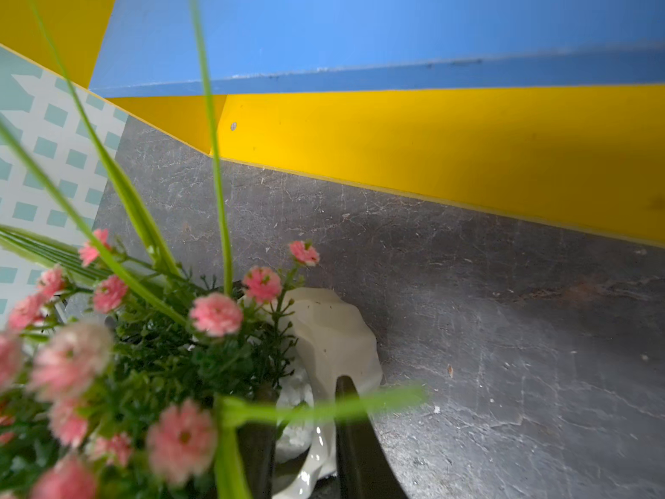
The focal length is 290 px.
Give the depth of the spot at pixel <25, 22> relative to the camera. Maybe 18.7 cm.
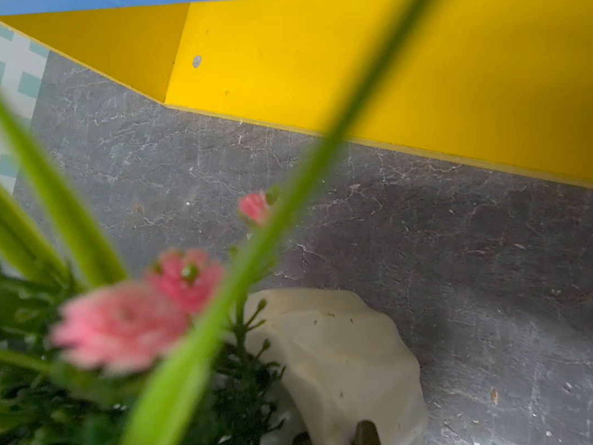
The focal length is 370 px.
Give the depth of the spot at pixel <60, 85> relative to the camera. Maybe 50.7 cm.
